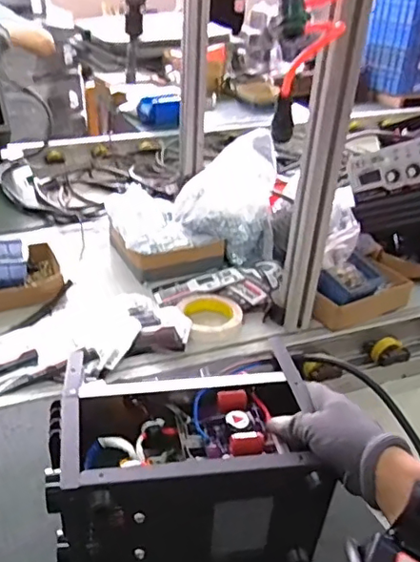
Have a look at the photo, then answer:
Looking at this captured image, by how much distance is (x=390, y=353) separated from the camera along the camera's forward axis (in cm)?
91.8

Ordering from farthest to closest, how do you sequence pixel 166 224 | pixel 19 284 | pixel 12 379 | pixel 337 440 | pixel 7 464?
pixel 166 224 → pixel 19 284 → pixel 12 379 → pixel 7 464 → pixel 337 440

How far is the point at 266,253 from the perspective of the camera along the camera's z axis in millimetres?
1056

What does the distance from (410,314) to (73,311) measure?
1.844 feet

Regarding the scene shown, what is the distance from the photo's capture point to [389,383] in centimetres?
88.6

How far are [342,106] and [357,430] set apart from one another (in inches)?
17.10

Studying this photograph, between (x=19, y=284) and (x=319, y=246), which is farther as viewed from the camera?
(x=19, y=284)

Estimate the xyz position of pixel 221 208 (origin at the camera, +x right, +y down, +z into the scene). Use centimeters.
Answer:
(1.5, -12.1, 101.9)

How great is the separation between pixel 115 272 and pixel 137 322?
0.21 m

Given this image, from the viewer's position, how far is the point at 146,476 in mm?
426

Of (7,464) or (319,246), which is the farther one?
(319,246)

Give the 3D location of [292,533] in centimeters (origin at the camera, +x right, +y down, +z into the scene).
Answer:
(7.6, 23.6, 49.0)

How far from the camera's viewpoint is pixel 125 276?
3.297ft

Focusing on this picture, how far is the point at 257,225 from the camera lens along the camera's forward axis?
1042mm

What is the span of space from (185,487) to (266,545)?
11.9 cm

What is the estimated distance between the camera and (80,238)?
1.12m

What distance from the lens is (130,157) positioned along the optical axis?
1.74m

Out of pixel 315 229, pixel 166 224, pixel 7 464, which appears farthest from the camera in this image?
pixel 166 224

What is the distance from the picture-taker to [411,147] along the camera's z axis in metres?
0.98

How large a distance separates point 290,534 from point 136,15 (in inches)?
20.14

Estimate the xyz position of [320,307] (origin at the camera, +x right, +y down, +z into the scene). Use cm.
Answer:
(16.8, 4.8, 88.0)

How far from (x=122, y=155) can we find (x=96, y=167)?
0.10 meters
